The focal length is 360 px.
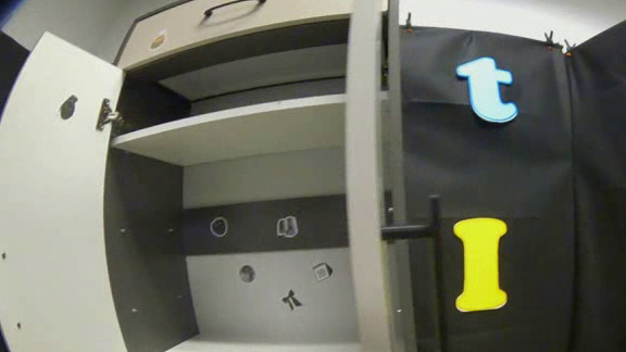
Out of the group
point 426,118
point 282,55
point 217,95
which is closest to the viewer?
point 282,55

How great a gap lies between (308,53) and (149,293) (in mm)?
608

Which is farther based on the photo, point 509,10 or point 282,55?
point 509,10

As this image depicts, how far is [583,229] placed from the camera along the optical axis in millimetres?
881

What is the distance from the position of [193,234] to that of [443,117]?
0.845m

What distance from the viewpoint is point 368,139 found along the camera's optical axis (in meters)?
0.180

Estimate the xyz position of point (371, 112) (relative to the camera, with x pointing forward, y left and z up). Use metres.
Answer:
(0.183, -0.029, 0.039)

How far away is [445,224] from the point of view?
3.263ft

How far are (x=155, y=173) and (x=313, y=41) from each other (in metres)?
0.447

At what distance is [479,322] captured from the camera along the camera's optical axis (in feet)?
2.974

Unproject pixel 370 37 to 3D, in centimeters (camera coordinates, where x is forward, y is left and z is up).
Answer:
(19.4, -2.6, 9.4)

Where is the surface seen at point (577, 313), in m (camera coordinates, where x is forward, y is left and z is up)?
(0.825, -0.860, -0.514)

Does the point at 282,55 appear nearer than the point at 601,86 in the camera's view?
Yes

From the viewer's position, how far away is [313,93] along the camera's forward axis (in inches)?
31.46

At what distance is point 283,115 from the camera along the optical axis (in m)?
0.544

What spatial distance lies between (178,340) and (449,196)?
890mm

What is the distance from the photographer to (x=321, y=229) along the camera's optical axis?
759 mm

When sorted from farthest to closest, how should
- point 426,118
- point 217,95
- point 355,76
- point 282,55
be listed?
point 426,118 → point 217,95 → point 282,55 → point 355,76

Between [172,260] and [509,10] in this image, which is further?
[509,10]

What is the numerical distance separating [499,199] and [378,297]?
992 millimetres

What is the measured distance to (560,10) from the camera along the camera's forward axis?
3.961 feet

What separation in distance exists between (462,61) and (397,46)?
2.728ft

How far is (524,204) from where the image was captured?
38.02 inches
